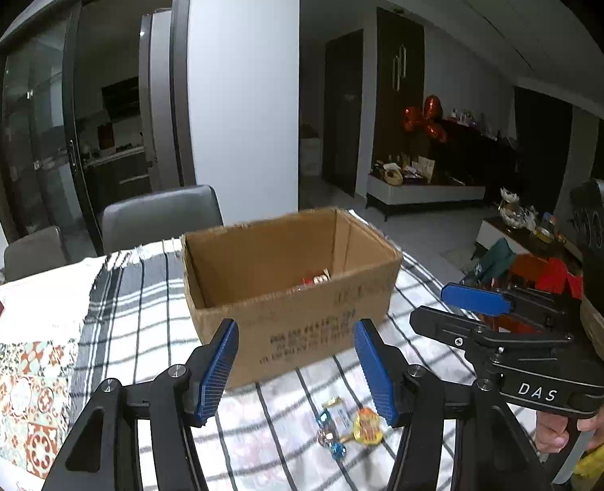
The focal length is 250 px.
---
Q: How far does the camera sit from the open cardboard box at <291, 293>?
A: 0.21 meters.
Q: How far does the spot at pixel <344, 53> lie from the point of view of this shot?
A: 2.31 meters.
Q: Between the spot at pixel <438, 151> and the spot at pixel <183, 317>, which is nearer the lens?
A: The spot at pixel <183, 317>.
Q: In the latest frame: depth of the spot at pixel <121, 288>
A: 0.42 meters.
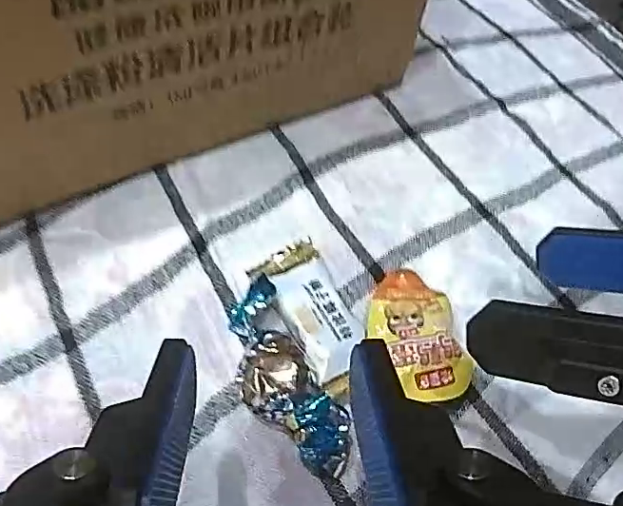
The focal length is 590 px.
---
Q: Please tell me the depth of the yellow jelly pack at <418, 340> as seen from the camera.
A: 0.18 meters.
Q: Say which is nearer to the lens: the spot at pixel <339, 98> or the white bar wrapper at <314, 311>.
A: The white bar wrapper at <314, 311>.
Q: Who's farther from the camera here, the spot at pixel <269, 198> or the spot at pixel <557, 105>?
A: The spot at pixel <557, 105>.
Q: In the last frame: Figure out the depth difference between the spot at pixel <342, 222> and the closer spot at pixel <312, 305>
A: 0.04 meters.
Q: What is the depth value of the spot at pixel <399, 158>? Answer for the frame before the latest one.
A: 2.44 meters.
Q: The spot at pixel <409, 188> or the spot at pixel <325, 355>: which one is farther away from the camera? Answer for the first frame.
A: The spot at pixel <409, 188>.
